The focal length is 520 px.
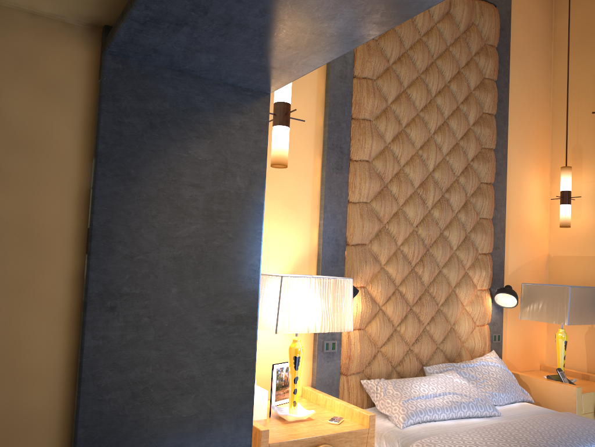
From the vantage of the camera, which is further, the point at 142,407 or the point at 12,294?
the point at 142,407

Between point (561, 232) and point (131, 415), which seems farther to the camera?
point (561, 232)

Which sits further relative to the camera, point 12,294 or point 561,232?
point 561,232

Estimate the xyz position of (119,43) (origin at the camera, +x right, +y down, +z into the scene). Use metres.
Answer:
(-0.52, -0.56, 1.50)

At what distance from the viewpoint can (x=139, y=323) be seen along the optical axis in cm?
162

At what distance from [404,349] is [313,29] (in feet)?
9.35

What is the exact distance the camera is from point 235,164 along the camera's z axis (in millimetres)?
1805

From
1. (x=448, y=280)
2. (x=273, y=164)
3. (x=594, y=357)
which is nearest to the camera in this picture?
(x=273, y=164)

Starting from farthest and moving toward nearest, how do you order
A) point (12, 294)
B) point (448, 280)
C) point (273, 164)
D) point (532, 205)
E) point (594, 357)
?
point (532, 205)
point (594, 357)
point (448, 280)
point (273, 164)
point (12, 294)

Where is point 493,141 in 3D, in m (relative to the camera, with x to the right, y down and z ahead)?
(1.63, -0.78, 4.31)

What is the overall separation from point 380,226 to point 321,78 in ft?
3.63

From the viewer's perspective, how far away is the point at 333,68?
3513mm

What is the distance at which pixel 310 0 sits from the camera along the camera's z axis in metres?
1.21

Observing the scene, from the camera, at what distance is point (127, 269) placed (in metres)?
1.60

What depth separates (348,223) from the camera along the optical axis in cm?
354

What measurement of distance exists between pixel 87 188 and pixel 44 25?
49cm

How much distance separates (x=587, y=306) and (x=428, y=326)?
4.24ft

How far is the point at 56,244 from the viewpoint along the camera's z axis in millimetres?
1536

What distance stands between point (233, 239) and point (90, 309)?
20.3 inches

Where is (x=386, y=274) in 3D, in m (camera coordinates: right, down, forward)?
(0.63, 0.29, 3.67)

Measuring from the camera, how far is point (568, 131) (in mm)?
4749

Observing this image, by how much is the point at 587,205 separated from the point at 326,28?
4070 mm

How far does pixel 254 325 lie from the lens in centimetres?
183
